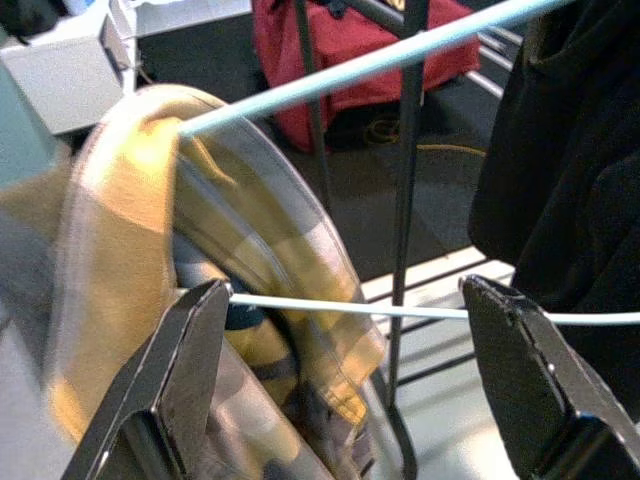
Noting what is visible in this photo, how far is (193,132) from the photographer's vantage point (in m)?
0.13

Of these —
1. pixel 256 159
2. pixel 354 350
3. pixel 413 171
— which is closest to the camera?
pixel 256 159

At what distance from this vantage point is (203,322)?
9.0 centimetres

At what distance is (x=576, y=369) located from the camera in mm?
71

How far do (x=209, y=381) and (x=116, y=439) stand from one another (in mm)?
30

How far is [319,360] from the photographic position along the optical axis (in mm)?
277

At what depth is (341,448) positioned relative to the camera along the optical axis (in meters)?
0.33

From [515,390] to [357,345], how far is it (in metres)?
0.22

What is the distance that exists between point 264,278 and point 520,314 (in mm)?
141

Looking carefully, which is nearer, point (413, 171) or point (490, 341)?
point (490, 341)

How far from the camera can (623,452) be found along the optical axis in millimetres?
63

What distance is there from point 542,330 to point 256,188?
0.13 m

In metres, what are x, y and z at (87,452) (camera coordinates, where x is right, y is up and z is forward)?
(-0.036, -0.032, 0.061)

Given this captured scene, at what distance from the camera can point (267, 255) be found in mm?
199

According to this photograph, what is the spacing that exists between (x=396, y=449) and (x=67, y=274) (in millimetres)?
878

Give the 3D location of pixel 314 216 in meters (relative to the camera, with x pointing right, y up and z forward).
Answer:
(-0.005, 0.011, 0.200)

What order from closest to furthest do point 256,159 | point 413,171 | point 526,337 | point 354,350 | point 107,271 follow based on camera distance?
point 526,337
point 107,271
point 256,159
point 354,350
point 413,171

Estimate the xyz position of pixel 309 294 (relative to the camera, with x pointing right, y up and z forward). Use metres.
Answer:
(-0.008, -0.030, 0.222)

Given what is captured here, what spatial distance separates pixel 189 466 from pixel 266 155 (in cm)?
11.8

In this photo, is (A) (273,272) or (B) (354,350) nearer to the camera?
(A) (273,272)

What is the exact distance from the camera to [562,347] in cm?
7.5

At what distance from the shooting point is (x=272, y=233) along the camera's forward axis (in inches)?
7.63

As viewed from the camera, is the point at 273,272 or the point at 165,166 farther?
the point at 273,272
